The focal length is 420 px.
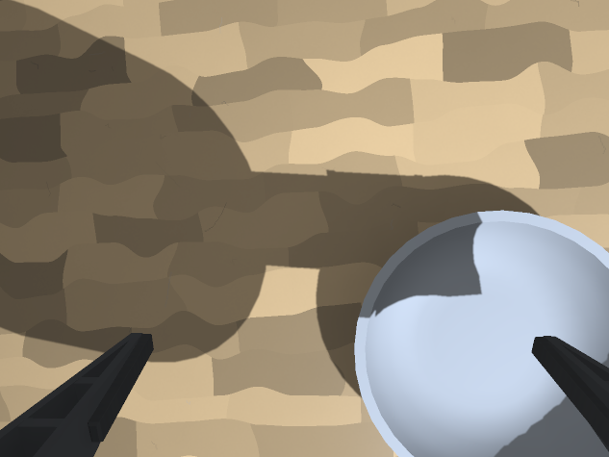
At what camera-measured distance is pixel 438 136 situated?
139mm

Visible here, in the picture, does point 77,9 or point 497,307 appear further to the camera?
point 77,9

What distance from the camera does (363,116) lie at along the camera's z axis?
0.14 metres

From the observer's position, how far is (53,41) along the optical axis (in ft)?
0.51

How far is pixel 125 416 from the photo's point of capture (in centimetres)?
14.7

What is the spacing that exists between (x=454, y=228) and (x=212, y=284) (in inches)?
3.20

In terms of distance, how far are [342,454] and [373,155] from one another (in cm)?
9.9

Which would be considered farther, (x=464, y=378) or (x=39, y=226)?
(x=39, y=226)

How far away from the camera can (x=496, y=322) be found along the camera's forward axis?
131 mm

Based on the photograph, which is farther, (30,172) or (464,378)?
(30,172)

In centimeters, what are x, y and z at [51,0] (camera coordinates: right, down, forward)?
(-9.5, -8.6, 15.8)

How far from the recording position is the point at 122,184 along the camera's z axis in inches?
5.94

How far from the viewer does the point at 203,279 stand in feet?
0.48

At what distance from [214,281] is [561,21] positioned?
0.14 m

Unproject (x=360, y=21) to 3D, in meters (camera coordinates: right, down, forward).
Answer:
(0.019, -0.071, 0.144)

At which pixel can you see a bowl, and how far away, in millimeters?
(479, 337), 131 millimeters

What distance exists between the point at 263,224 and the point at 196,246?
25 millimetres

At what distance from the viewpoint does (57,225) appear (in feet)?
0.50
